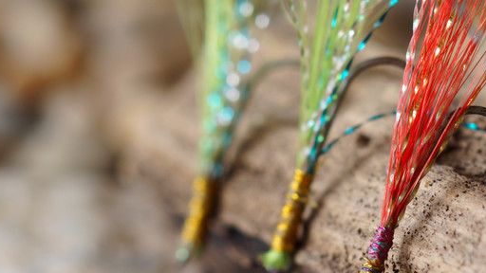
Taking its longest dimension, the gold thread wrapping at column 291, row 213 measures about 10 mm.
